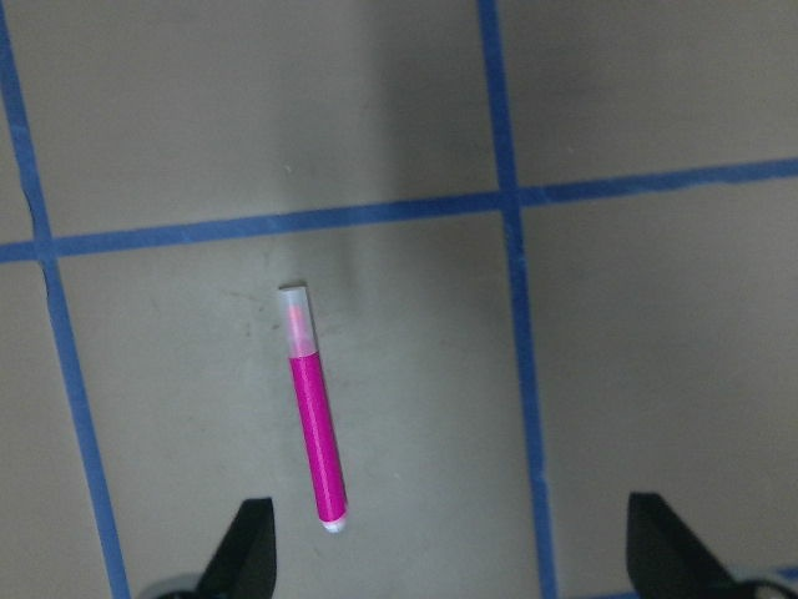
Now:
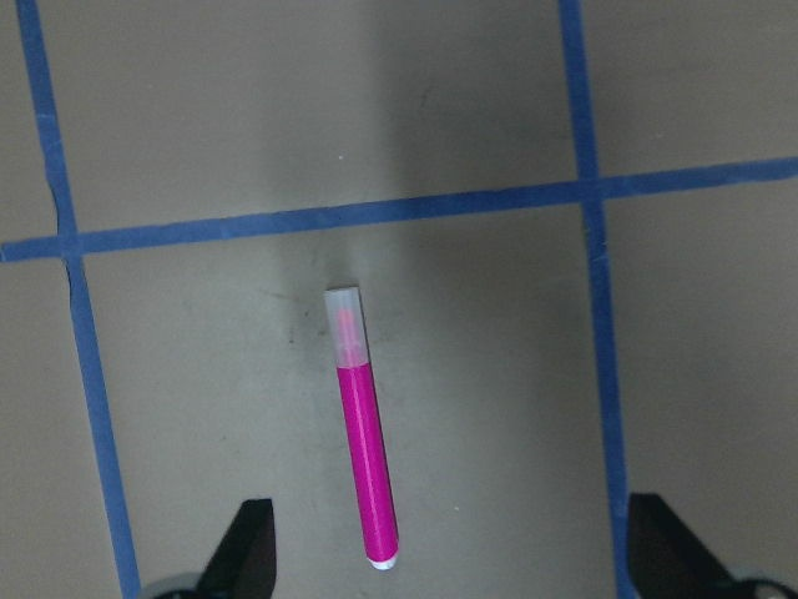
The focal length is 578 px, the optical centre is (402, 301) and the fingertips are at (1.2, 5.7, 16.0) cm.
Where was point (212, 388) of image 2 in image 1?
[178, 374]
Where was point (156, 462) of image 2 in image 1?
[130, 437]
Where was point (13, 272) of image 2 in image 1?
out of view
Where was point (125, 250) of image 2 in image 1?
[96, 253]
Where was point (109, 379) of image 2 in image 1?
[85, 369]
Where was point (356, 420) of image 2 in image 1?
[307, 403]
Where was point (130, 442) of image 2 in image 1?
[106, 421]
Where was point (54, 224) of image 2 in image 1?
[30, 229]
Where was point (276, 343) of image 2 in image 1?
[234, 336]
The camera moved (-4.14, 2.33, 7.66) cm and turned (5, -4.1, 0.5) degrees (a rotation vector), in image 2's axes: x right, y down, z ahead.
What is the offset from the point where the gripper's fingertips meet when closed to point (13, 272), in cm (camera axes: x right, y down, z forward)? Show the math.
Same point in image 1: out of view, so can't triangulate
Depth by eye ≈ 26.2 cm
Right of the camera = (x - centre x) · depth / focal length = (13 - 402) · 26.2 / 578 = -17.6 cm
Down from the camera = (y - centre y) · depth / focal length = (272 - 301) · 26.2 / 578 = -1.3 cm
Offset = (right, down, depth) - fingertips = (-17.6, -1.3, 26.2) - (1.2, 5.7, 16.0) = (-18.8, -7.0, 10.2) cm
Would the fingertips close on that exact spot? no
